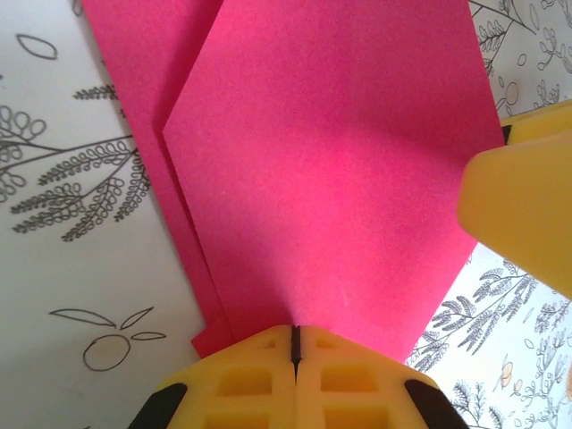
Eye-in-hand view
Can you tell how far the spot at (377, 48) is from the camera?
9.0 centimetres.
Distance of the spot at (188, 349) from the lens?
8.1 centimetres.
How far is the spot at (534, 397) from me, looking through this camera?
19.8 centimetres.
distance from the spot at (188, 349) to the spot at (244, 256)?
2.5 centimetres.
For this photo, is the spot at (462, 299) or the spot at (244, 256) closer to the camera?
The spot at (244, 256).
